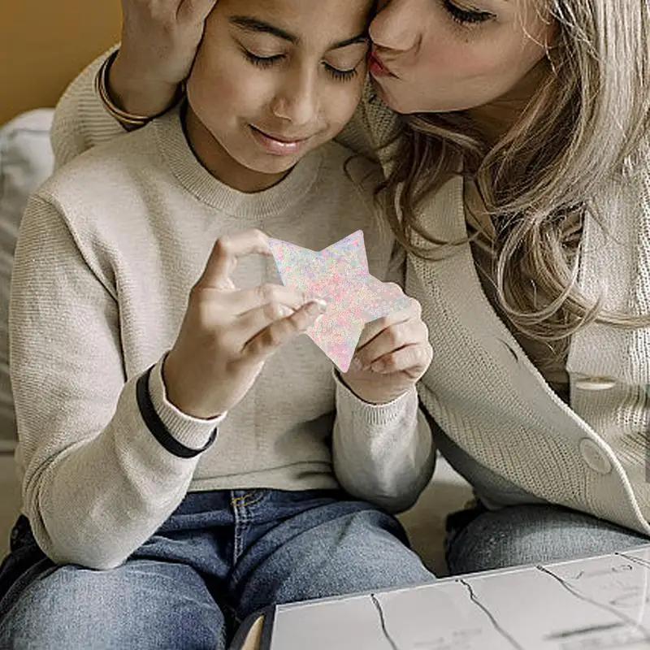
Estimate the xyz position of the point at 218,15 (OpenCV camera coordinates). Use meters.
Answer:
(-0.09, -0.27, 1.03)

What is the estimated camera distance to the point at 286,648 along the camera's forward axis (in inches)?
34.9

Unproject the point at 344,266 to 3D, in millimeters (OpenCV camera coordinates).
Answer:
(16, -48, 983)

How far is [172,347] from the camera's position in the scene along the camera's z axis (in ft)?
3.30

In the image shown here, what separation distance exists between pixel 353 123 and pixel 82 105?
10.7 inches

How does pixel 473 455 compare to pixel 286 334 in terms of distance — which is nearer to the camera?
pixel 286 334

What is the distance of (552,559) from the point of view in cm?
110

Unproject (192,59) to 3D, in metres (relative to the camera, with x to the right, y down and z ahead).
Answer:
(-0.12, -0.24, 1.07)

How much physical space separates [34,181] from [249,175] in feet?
1.78

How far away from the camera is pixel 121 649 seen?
946 mm

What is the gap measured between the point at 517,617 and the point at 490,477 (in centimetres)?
34

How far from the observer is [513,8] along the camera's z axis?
1.00 m

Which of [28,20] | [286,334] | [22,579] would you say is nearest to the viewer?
[286,334]

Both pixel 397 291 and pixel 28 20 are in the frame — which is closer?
pixel 397 291

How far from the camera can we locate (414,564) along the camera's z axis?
43.3 inches

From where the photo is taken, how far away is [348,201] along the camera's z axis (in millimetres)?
1187

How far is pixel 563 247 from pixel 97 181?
17.0 inches

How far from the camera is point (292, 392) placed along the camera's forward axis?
1160 millimetres

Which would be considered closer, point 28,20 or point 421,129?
point 421,129

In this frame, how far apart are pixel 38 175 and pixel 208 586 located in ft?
2.29

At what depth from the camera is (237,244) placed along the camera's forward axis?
91cm

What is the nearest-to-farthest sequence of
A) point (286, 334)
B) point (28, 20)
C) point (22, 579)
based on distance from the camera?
point (286, 334)
point (22, 579)
point (28, 20)

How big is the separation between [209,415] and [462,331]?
0.31 meters
